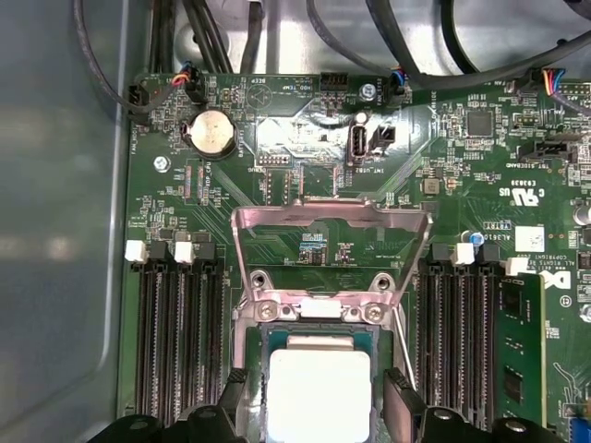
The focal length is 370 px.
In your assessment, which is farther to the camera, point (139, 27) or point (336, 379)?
point (139, 27)

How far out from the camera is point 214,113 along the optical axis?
6.47 inches

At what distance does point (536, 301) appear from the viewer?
13.2 cm

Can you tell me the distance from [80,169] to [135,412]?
0.352 ft

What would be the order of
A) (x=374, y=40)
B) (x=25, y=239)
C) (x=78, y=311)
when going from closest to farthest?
(x=25, y=239) < (x=78, y=311) < (x=374, y=40)

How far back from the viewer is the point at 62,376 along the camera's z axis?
13.0cm

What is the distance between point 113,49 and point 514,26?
194 millimetres

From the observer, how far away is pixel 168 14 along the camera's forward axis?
189mm

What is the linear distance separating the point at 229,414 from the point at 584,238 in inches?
6.62

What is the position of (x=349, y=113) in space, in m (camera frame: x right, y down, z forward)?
(0.025, -0.052, 0.169)

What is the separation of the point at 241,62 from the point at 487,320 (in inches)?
6.70

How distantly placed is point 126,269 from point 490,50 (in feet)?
0.68

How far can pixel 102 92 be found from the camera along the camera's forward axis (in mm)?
152

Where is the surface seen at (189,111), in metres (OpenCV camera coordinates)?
(-0.050, -0.054, 0.170)

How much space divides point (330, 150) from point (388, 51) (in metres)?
0.07

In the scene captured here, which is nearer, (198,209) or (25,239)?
(25,239)

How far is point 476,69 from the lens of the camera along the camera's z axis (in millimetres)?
171

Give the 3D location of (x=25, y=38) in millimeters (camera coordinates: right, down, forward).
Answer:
(-80, -56, 108)

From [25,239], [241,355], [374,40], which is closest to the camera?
[25,239]

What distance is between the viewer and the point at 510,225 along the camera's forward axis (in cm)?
16.5

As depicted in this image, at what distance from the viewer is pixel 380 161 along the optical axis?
0.17m

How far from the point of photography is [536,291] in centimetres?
13.3

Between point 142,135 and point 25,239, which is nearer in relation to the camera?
point 25,239
